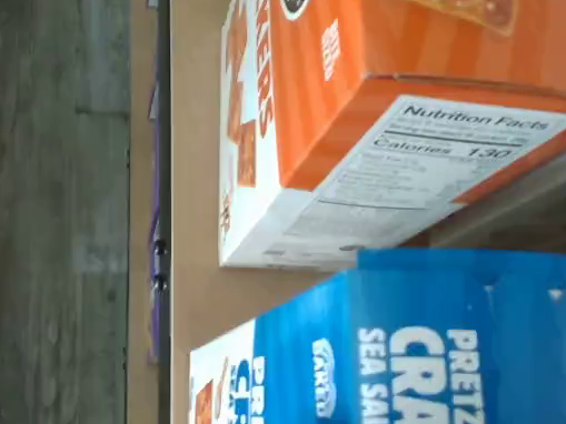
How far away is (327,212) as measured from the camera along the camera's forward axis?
244 mm

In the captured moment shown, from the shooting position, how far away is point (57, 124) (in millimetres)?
1085

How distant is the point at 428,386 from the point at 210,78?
0.277 meters

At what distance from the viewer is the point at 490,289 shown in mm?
133

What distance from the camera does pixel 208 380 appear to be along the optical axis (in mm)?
267

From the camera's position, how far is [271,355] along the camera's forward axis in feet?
0.595

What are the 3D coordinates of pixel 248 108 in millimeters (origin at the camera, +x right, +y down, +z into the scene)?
(-14, -42, 273)

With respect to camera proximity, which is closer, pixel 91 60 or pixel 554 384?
pixel 554 384

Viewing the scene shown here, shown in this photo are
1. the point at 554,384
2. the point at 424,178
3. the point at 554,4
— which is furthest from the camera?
the point at 424,178

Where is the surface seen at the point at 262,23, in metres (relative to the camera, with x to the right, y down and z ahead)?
(-0.007, -0.070, 0.249)

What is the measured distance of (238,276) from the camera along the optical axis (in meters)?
0.342

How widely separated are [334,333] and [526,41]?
83mm

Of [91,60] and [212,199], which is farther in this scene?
[91,60]

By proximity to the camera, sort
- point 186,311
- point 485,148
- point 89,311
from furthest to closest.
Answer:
1. point 89,311
2. point 186,311
3. point 485,148

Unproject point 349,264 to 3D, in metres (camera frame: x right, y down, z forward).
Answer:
(0.033, 0.026, 0.332)

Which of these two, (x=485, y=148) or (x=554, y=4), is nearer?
(x=554, y=4)

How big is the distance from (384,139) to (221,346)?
109 millimetres

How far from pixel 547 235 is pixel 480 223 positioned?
0.054m

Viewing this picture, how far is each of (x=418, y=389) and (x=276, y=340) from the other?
0.197 feet

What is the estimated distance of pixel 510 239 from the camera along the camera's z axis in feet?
1.148

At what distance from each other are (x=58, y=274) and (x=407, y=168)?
0.908 metres

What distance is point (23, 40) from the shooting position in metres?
1.113

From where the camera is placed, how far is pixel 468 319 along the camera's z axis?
0.129 metres
